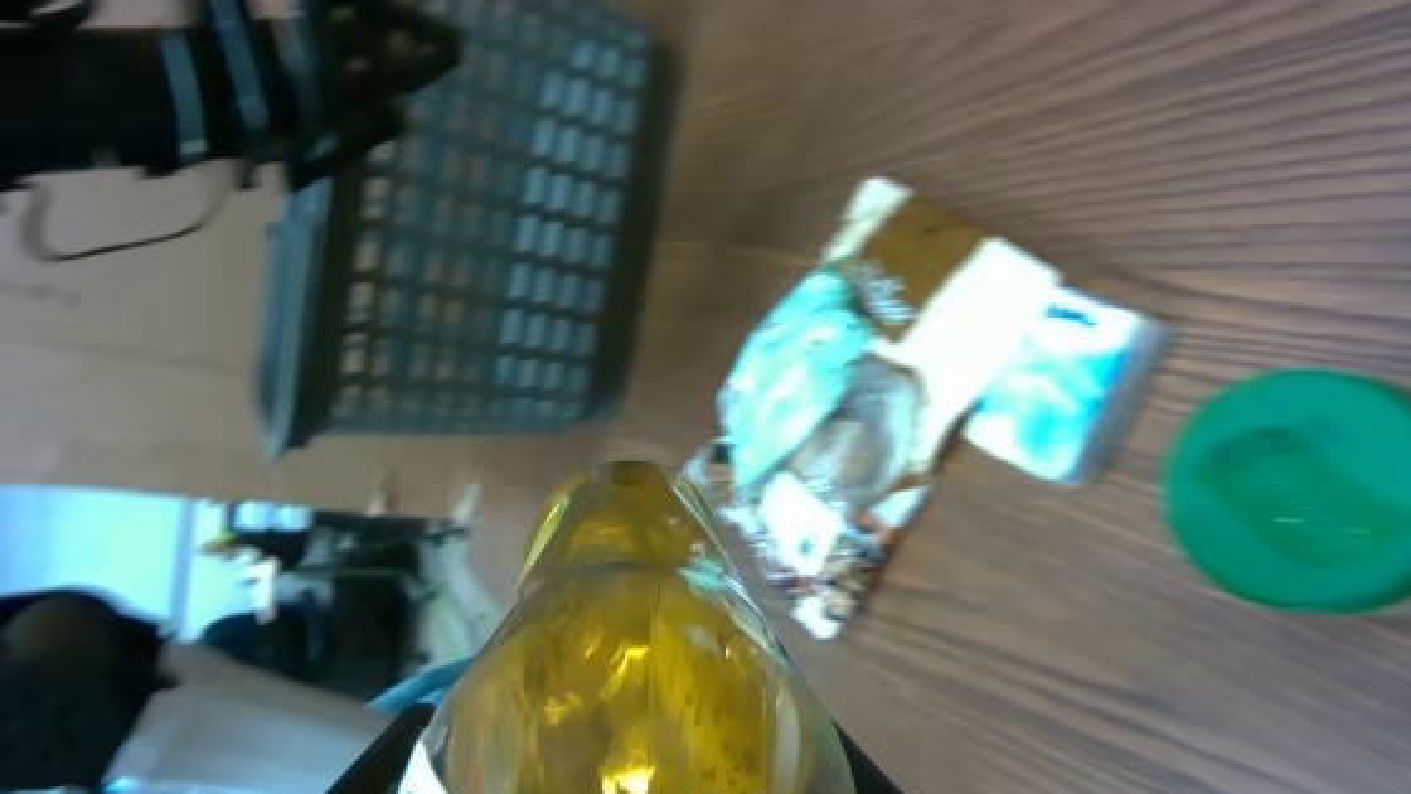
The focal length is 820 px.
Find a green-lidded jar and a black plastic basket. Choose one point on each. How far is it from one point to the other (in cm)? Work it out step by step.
Green-lidded jar: pixel (1308, 470), depth ≈ 21.3 cm
Black plastic basket: pixel (457, 255), depth ≈ 59.9 cm
Difference across the image ≈ 34.3 cm
Depth difference = 59.9 - 21.3 = 38.6 cm
Straight-line distance = sqrt(difference across the image^2 + depth difference^2) = sqrt(34.3^2 + 38.6^2) = 51.6 cm
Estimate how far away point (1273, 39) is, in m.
0.305
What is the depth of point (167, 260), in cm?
81.9
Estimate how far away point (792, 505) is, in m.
0.453
